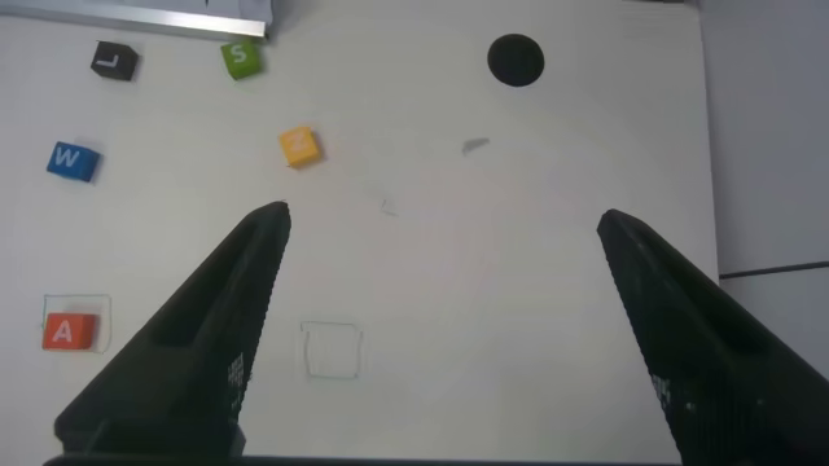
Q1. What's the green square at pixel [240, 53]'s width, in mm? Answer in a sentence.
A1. The physical width of the green square at pixel [240, 53] comes out to 32mm.

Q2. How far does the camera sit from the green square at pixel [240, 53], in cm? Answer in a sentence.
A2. The green square at pixel [240, 53] has a depth from the camera of 39.9cm.

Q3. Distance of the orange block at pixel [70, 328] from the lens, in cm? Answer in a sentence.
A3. The distance between the lens and the orange block at pixel [70, 328] is 35.3cm.

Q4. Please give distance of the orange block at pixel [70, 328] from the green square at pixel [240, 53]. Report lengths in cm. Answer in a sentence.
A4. The orange block at pixel [70, 328] and the green square at pixel [240, 53] sit about 28.6cm from each other.

